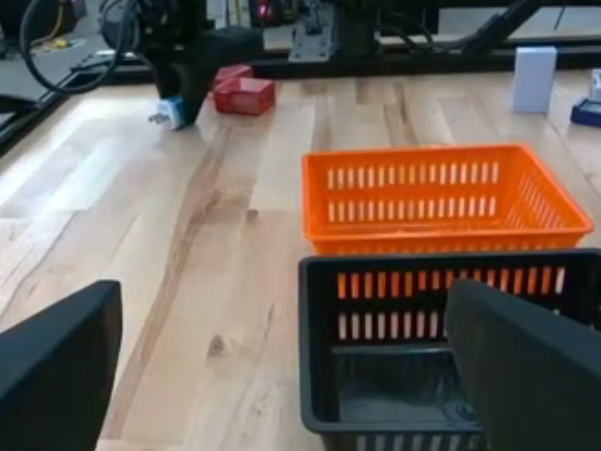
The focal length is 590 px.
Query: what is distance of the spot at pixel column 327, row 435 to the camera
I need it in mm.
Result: Estimated at 232 mm.
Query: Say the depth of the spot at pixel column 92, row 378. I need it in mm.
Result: It's roughly 88 mm from the lens.
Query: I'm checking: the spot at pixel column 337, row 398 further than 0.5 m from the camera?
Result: no
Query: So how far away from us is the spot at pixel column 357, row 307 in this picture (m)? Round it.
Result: Somewhere near 0.32 m.
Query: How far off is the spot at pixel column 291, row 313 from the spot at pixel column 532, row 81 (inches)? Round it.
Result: I get 15 in.
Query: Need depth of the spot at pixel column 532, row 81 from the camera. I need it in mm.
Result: Its depth is about 596 mm.
